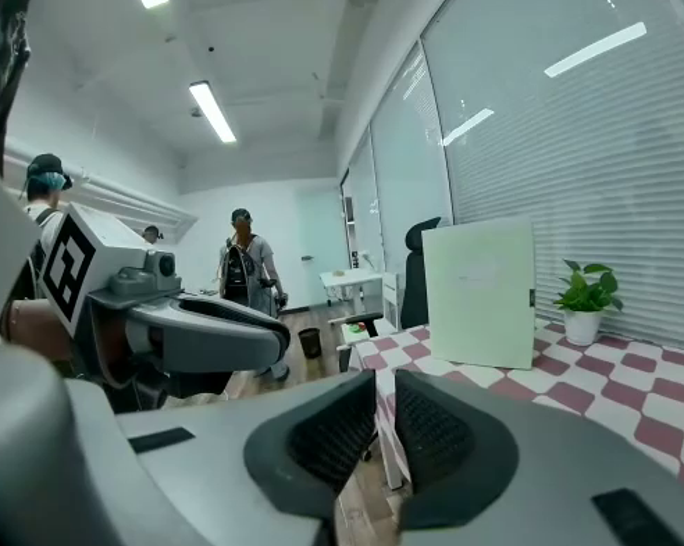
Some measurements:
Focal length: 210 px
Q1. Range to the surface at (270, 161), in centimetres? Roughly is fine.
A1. 371 cm

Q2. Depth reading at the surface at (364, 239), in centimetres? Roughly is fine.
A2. 265 cm

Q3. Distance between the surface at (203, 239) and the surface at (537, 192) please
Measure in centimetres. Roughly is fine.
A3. 460 cm

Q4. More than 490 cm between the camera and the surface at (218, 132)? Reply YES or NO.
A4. NO

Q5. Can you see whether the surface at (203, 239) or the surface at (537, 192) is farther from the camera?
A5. the surface at (203, 239)

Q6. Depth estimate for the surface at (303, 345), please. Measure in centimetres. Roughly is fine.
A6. 214 cm

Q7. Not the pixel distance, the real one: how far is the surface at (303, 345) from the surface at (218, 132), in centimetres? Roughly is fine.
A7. 293 cm

